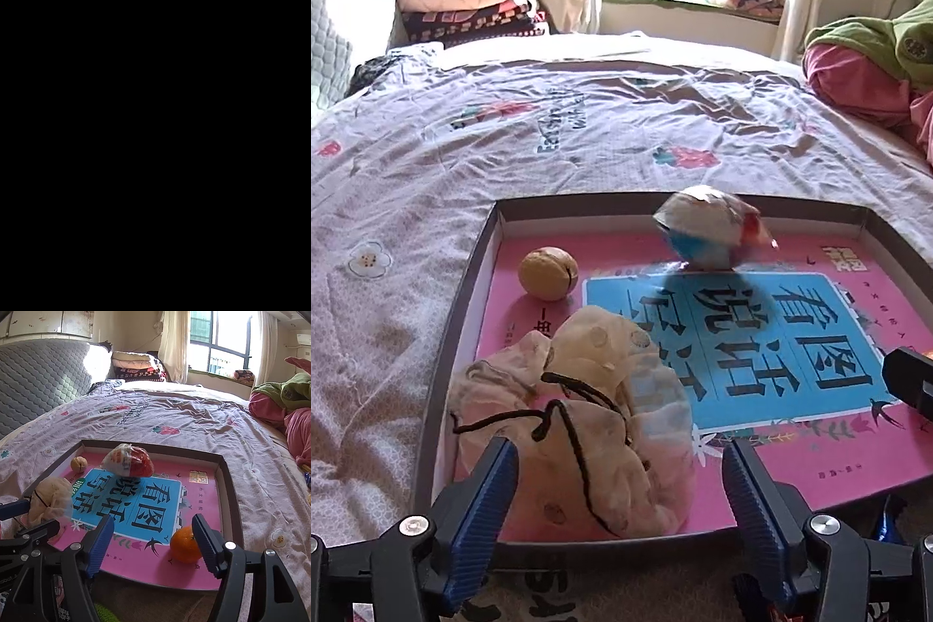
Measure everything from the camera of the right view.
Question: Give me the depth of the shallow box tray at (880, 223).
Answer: 27.5 centimeters.

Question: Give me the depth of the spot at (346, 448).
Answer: 15.3 centimeters.

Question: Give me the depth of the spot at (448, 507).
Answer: 7.6 centimeters.

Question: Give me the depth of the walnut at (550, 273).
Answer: 21.2 centimeters.

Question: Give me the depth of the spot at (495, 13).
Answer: 130.1 centimeters.

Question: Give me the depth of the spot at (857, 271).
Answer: 26.2 centimeters.

